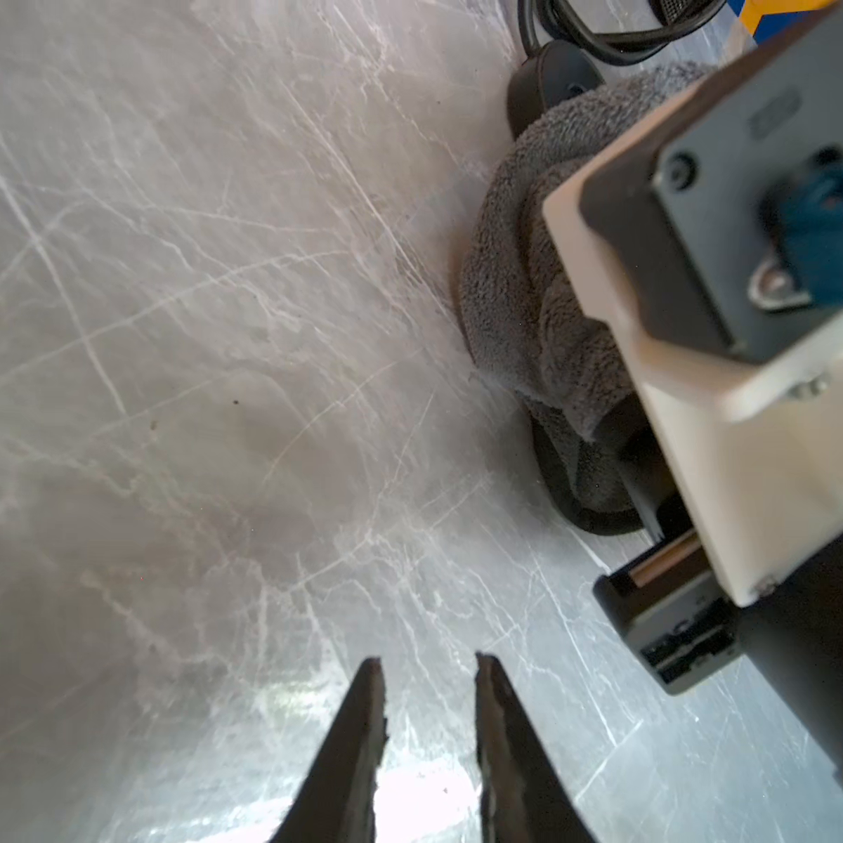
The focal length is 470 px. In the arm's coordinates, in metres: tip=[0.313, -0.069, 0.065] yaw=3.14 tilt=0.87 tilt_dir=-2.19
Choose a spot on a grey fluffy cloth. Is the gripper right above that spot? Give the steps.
Grey fluffy cloth: pixel (539, 346)
Going straight down, the gripper lands at: (332, 631)
Error right in the picture: about 0.053 m
Error up in the picture: about 0.082 m
Picture right, in the arm's axes = (cos(yaw), sin(yaw)) = (cos(3.14), sin(3.14)) = (-1.000, 0.002)
Picture up, in the arm's axes = (-sin(yaw), cos(yaw)) = (-0.002, -1.000)
Move = error right * picture right + error up * picture up = 0.053 * (-1.000, 0.002) + 0.082 * (-0.002, -1.000) = (-0.053, -0.082) m
Target = tip + move = (0.313, -0.069) + (-0.053, -0.082) = (0.260, -0.151) m
Distance to move = sqrt((-0.053)^2 + (-0.082)^2) = 0.098 m
Lined up (within 0.02 m)? 0.098 >= 0.02, so no
